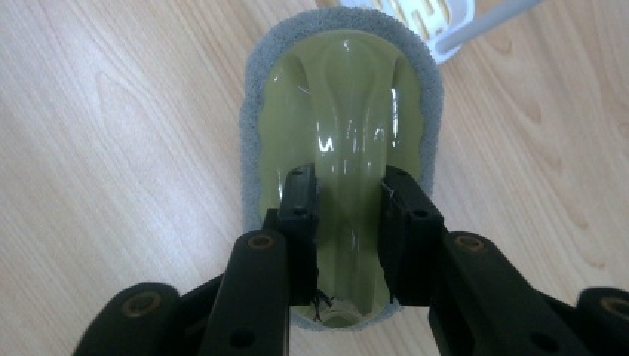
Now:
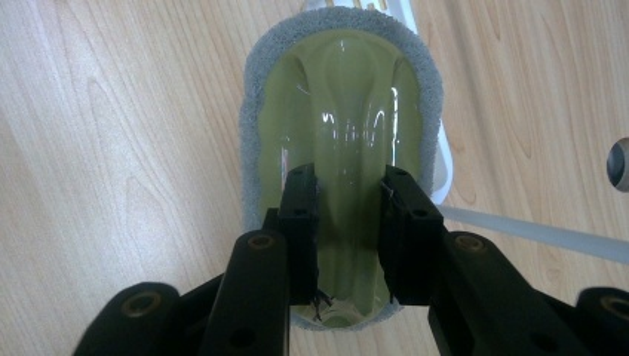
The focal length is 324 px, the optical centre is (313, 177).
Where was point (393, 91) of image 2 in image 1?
moved
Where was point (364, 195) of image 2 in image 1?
moved
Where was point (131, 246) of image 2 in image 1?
[116, 151]
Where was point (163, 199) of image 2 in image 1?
[140, 93]
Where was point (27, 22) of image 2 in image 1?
out of view
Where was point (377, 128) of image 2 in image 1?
moved
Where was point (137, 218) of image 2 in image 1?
[116, 118]
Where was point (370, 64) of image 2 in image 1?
moved
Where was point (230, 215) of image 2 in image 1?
[218, 102]
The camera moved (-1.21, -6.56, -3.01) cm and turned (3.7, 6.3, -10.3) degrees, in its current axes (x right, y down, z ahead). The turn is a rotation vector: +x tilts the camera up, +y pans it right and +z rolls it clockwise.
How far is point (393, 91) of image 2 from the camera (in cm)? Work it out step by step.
In image 1: it moved, so can't triangulate
Estimated depth: about 10.3 cm
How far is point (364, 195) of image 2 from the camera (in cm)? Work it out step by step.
In image 1: it moved, so can't triangulate
Estimated depth: about 9.4 cm
